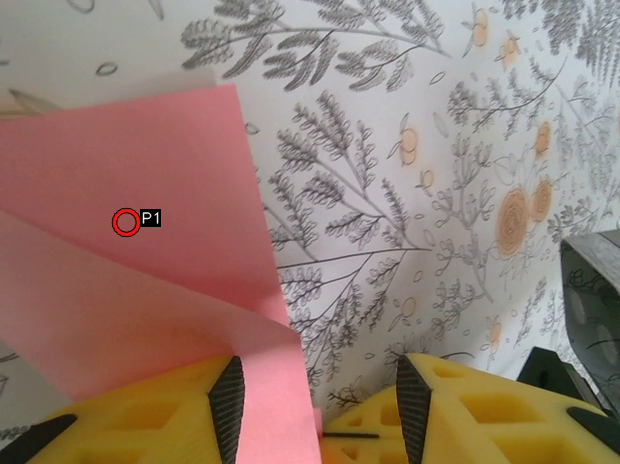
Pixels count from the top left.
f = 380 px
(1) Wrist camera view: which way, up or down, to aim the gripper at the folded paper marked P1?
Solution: up
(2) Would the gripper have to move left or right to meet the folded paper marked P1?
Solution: left
